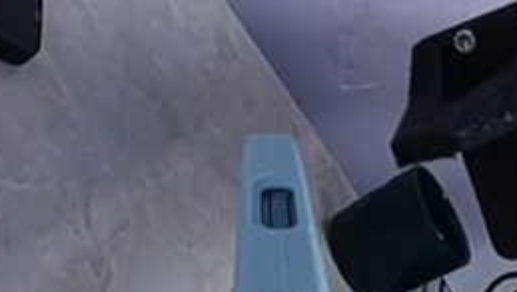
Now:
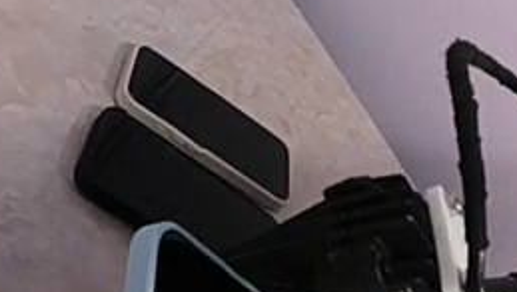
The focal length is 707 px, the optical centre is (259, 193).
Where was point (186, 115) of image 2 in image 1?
out of view
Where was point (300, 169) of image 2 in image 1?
out of view
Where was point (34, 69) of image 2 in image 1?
out of view
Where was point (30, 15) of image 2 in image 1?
out of view
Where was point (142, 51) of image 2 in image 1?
out of view
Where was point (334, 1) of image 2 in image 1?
out of view
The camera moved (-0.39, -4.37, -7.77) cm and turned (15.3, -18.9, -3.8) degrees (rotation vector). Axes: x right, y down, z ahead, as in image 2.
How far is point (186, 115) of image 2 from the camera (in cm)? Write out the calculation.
Match in image 1: out of view, so can't triangulate
Depth by eye ~ 48.8 cm
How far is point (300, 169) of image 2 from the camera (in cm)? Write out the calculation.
Match in image 1: out of view, so can't triangulate
Depth by eye ~ 58.4 cm
